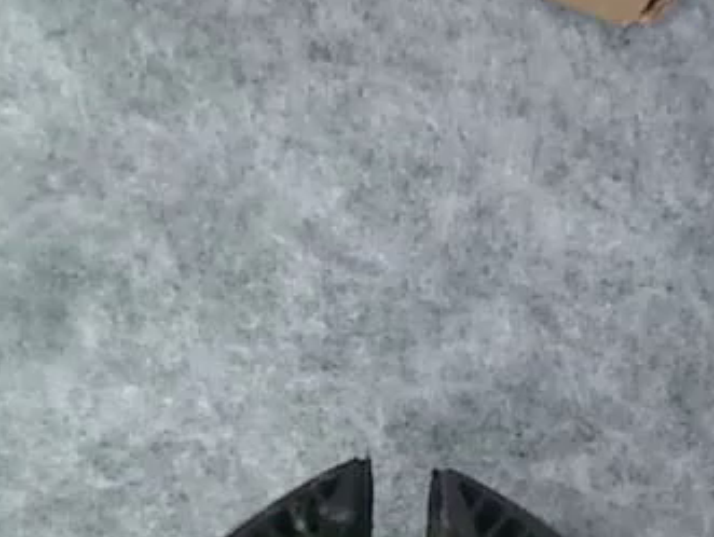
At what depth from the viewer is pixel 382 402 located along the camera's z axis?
142mm

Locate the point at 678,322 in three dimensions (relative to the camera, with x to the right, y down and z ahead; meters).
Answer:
(0.049, 0.008, 0.144)

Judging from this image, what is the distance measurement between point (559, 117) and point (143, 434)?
0.077 m

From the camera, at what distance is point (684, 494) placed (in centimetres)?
14.0

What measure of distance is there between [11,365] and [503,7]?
8.9cm

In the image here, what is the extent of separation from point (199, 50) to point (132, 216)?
2.7 centimetres

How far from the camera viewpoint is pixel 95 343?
0.143 m

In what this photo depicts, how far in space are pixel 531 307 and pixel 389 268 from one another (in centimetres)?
2.2

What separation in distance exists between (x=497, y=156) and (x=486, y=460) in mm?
46

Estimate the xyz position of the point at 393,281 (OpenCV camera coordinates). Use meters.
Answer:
(0.005, 0.002, 0.145)

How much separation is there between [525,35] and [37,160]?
0.074 m

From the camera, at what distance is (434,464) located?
141mm

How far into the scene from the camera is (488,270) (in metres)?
0.145

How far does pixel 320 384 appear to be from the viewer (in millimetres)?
142

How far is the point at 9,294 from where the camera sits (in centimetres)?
14.3

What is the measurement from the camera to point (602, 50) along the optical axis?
150mm

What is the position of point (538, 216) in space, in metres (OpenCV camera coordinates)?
(0.027, -0.008, 0.147)

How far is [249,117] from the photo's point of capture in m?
0.148
